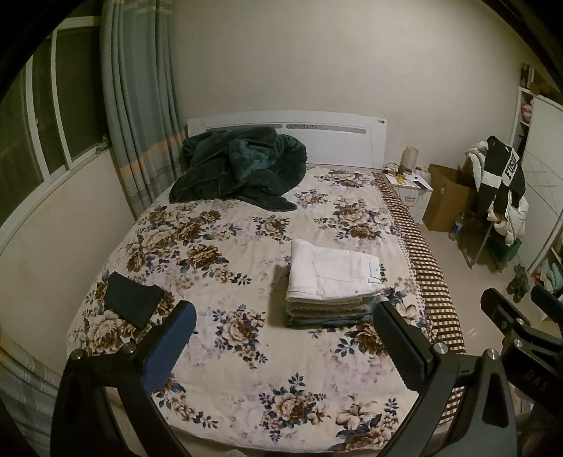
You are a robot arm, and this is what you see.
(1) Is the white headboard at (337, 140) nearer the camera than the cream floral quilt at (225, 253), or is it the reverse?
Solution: cream floral quilt
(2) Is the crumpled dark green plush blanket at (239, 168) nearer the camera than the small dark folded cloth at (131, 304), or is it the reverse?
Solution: small dark folded cloth
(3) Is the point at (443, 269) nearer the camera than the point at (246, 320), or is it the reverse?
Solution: point at (246, 320)
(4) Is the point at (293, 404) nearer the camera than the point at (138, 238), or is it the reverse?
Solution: point at (293, 404)
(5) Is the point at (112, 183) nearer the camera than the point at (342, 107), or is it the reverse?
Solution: point at (112, 183)
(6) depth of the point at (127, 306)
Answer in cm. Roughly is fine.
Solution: 71
